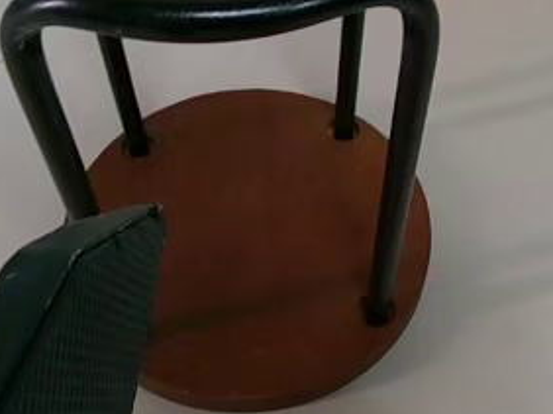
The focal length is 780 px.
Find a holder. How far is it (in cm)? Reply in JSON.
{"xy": [267, 179], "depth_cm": 23.3}
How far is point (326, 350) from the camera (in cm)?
20.1
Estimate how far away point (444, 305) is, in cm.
21.7
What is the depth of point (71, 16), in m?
0.107
